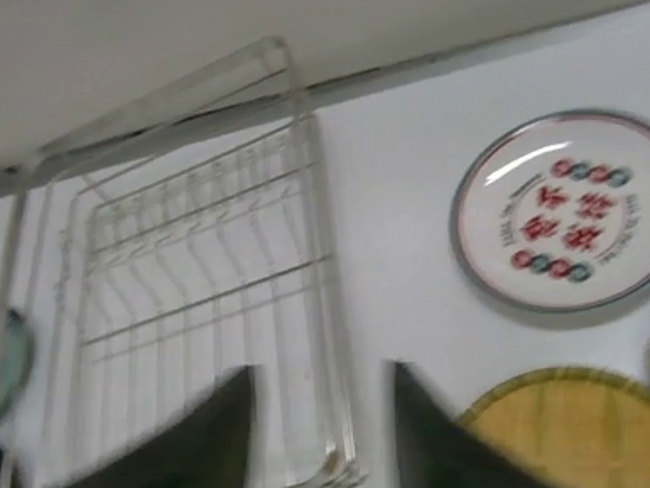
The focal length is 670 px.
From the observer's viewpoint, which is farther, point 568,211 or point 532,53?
point 532,53

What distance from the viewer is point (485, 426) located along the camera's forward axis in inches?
17.38

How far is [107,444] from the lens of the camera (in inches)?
23.55

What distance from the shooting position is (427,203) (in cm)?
57.8

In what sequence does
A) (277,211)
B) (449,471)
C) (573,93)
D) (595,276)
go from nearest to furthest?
(449,471), (595,276), (573,93), (277,211)

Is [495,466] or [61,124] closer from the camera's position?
[495,466]

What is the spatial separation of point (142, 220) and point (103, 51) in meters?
0.178

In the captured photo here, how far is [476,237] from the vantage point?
21.15 inches

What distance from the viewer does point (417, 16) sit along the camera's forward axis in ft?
2.115

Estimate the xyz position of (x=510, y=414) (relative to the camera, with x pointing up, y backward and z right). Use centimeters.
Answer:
(-11.5, -44.0, 12.5)

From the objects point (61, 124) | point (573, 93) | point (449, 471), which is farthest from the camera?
point (61, 124)

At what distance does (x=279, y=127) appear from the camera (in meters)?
0.711

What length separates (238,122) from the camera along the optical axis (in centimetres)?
74.8

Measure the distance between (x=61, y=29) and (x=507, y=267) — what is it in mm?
502

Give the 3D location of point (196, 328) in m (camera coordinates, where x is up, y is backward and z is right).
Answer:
(-0.079, -0.623, -0.119)

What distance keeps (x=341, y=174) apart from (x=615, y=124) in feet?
0.798

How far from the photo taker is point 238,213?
675 mm

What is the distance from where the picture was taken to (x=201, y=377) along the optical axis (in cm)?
59.0

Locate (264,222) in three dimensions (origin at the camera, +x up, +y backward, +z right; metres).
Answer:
(0.020, -0.653, -0.059)

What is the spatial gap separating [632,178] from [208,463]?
1.590ft

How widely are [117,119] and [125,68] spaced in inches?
2.71

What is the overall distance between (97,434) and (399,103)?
422 millimetres

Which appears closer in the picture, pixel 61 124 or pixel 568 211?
pixel 568 211
